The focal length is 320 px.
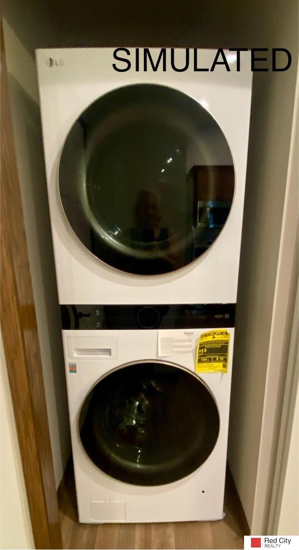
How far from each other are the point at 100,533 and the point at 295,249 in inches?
47.8

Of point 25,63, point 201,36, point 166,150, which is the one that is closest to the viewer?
point 166,150

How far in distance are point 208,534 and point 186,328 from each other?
2.63ft

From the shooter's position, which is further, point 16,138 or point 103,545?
point 103,545

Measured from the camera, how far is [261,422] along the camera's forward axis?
976mm

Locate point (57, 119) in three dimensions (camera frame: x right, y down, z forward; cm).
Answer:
(-25, -42, 85)

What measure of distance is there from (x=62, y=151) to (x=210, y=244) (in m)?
0.48

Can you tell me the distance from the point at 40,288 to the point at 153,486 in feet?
2.61

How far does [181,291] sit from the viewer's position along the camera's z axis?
966mm

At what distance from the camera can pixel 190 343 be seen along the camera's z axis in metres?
0.99

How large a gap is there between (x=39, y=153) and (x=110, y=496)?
1252 mm

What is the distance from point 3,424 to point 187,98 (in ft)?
3.03

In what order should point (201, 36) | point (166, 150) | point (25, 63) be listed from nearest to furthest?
point (166, 150), point (25, 63), point (201, 36)

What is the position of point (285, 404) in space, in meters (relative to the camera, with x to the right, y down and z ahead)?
(0.38, 0.36, 0.88)

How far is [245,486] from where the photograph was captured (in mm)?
1158

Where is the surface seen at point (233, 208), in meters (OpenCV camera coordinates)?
(0.24, -0.19, 0.91)

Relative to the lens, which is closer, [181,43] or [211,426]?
[211,426]

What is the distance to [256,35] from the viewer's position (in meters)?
1.04

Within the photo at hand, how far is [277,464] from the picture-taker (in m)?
0.93

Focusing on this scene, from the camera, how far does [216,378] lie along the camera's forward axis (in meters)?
1.02

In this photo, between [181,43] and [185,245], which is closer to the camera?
[185,245]

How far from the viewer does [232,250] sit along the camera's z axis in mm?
938

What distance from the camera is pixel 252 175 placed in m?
1.09
